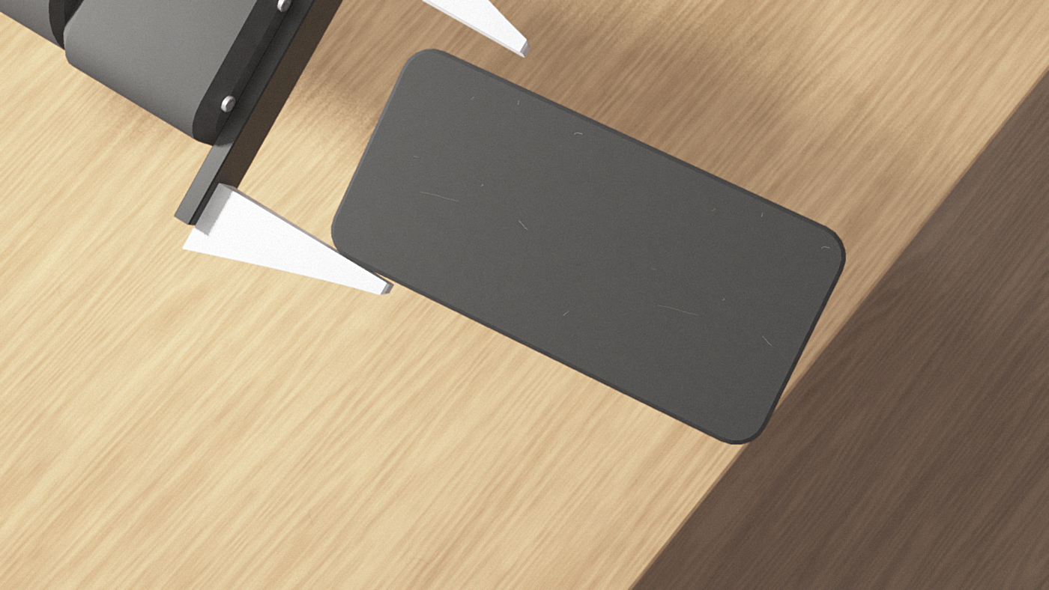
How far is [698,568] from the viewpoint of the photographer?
4.640 feet

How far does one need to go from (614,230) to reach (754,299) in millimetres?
45

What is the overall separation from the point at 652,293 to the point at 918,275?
4.152 ft

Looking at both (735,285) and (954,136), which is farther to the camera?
(954,136)

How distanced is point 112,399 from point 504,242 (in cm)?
39.8

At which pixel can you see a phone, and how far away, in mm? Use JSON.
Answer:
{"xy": [588, 245], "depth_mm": 332}

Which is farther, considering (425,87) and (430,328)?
(430,328)

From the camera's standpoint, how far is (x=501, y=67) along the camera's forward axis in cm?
69.4

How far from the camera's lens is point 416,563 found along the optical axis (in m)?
0.628

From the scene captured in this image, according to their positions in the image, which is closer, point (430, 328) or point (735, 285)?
point (735, 285)

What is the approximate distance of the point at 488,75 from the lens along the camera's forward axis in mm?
336

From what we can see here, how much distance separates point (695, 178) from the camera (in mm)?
328

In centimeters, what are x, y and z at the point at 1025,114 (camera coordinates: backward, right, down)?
(-154.7, 68.8, -24.8)

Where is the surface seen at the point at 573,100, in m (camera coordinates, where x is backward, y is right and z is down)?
(-0.689, 0.030, -0.119)

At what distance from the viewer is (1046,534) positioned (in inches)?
55.92

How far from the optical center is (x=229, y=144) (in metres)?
0.340

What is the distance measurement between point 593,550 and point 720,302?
0.334 metres

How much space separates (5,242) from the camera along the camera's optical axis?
67.2cm
